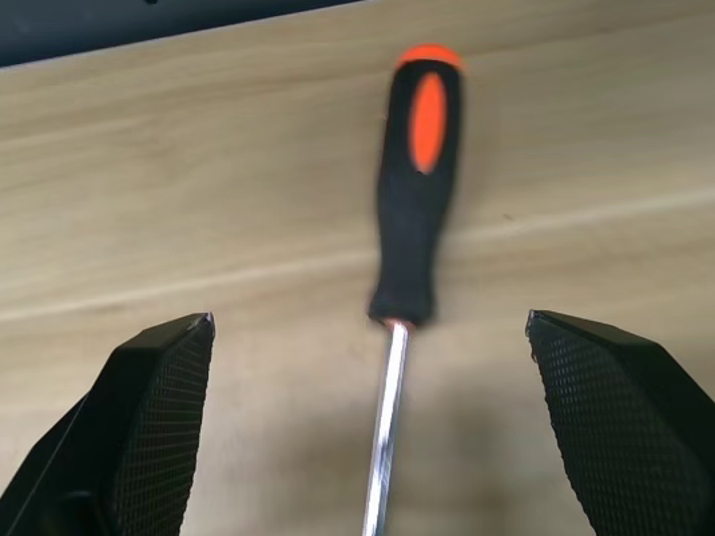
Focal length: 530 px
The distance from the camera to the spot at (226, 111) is 193 mm.
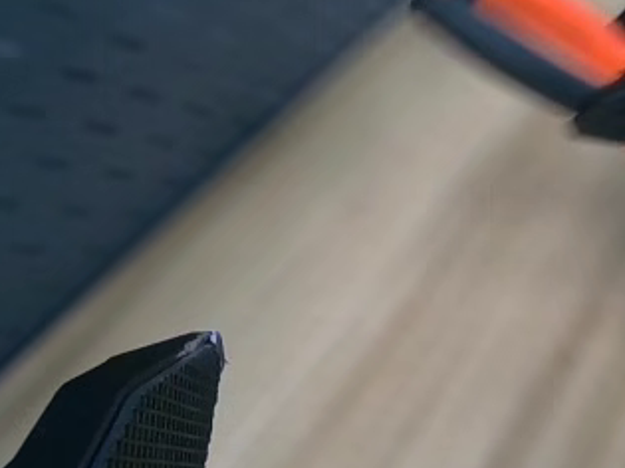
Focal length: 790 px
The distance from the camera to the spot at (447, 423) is 269 mm.
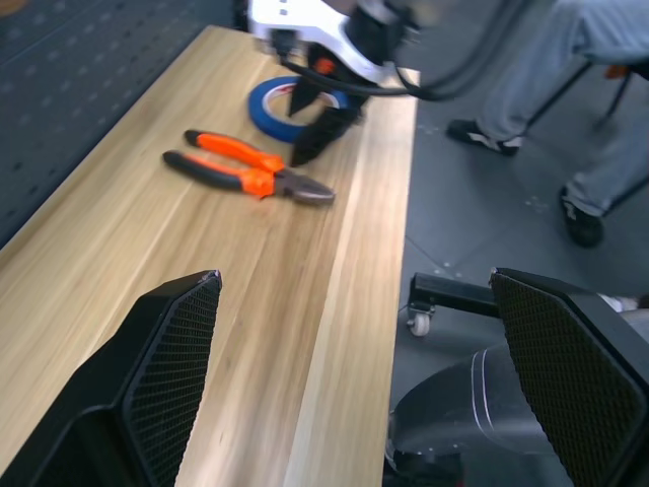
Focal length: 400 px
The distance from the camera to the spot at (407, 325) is 1030 mm.
